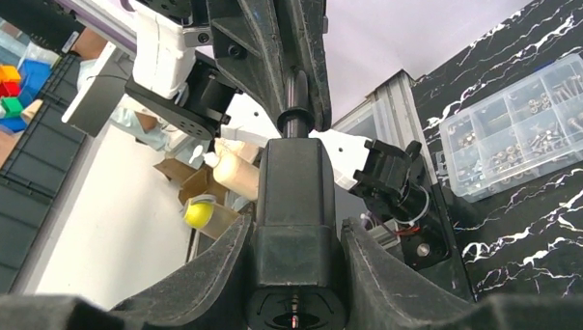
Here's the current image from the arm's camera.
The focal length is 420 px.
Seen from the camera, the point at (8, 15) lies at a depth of eighty-one centimetres.
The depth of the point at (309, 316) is eleven centimetres.
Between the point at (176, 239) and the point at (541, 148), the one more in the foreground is the point at (541, 148).
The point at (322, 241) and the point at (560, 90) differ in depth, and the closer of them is the point at (322, 241).
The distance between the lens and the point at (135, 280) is two hundred thirty-seven centimetres.
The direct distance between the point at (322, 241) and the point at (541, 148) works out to forty-nine centimetres.
